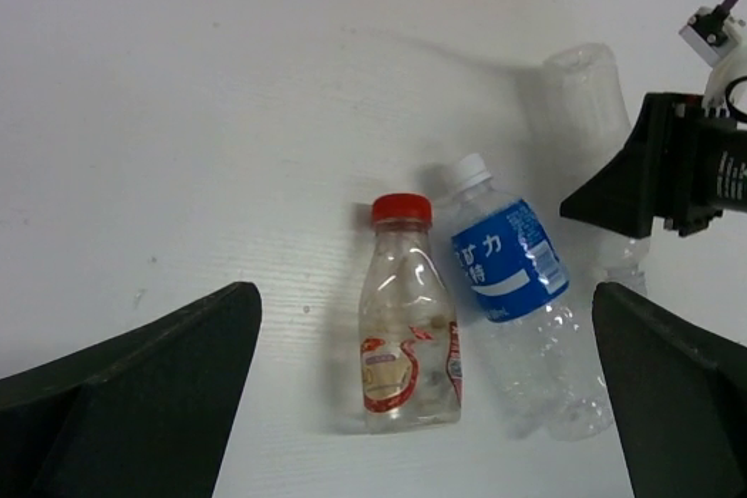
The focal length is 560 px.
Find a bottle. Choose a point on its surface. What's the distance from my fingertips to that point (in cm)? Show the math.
Where the fingertips would meet: pixel (424, 293), depth ≈ 14.9 cm
Bottle: pixel (409, 327), depth ≈ 33.0 cm
Forward = object depth − fingertip depth = 33.0 − 14.9 = 18.1 cm
Right of the fingertips ≈ -1.6 cm
Down from the fingertips ≈ 4.0 cm
Total distance = √(forward² + right² + down²) = √(18.1² + (-1.6)² + 4.0²) = 18.6 cm
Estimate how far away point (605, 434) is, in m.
0.445
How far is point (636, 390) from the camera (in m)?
0.116
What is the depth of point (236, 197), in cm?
33.6
